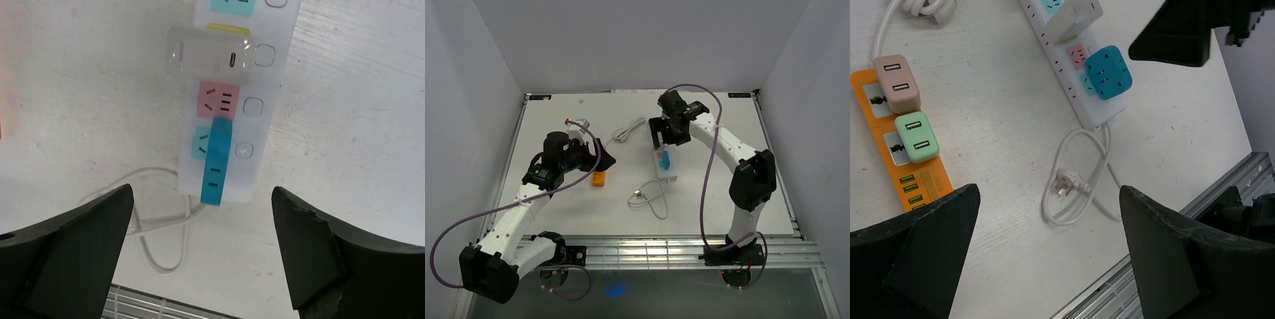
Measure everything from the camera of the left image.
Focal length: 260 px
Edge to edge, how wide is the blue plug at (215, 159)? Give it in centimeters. 1.6 cm
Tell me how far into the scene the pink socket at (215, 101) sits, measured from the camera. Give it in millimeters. 226 mm
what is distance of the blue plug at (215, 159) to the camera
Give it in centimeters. 18.9 cm
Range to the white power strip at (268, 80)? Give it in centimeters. 21.4 cm
